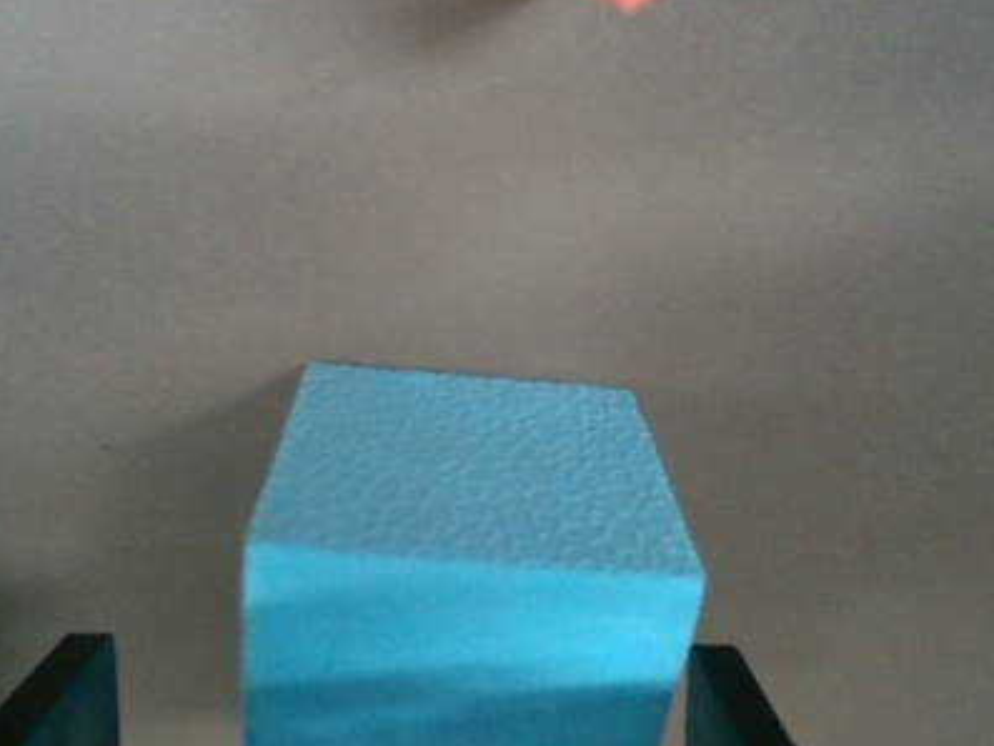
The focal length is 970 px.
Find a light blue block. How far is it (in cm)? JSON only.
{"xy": [474, 582], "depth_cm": 12.0}
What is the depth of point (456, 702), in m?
0.126
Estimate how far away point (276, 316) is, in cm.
16.9
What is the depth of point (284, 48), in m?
0.152
